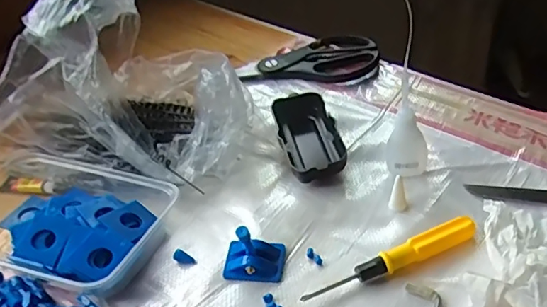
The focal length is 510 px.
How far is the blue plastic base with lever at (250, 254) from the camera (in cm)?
38.4
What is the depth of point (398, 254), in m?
0.375
